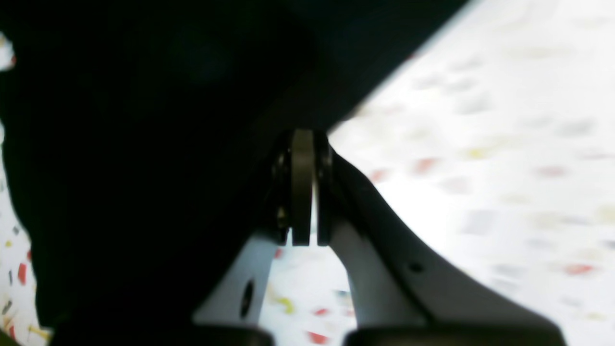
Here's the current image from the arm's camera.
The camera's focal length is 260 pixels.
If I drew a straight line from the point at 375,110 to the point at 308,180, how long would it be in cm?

about 6.2 cm

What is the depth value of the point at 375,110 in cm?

about 13.2 cm

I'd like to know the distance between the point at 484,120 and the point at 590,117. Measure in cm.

about 4.7 cm

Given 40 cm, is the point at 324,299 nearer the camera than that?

yes

